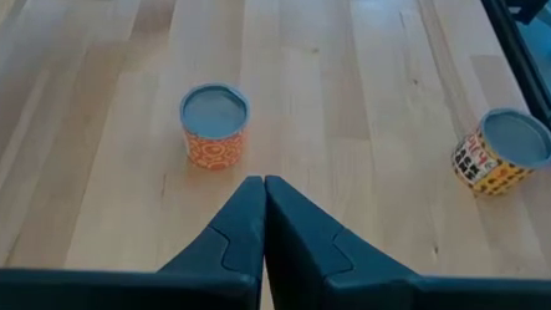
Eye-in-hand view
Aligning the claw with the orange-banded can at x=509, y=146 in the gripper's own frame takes 24.9 cm right and 8.8 cm down.
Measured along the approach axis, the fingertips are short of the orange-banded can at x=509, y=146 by 23.8 cm.
